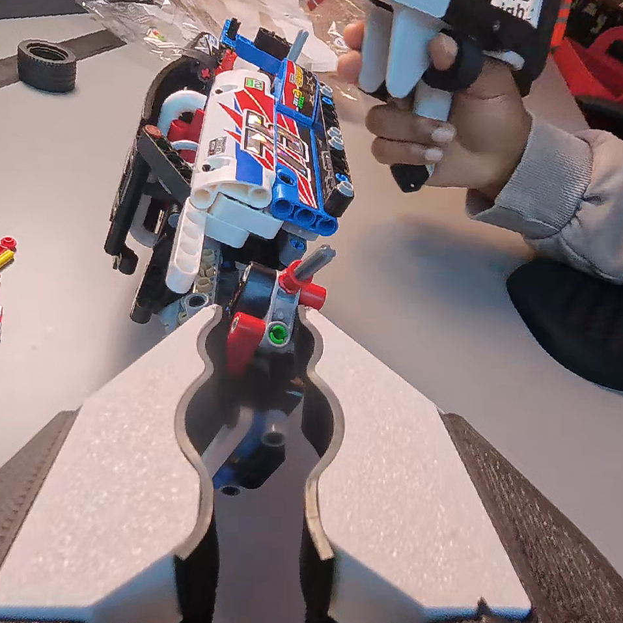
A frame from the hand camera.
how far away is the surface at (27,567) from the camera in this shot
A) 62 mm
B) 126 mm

A

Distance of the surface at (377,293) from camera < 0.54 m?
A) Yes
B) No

A

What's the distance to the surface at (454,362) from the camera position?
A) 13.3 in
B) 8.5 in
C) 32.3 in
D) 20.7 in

A

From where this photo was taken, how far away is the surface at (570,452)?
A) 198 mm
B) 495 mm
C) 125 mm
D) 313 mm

D

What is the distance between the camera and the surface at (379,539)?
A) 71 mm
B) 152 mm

A

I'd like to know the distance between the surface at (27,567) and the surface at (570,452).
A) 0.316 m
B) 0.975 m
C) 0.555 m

A

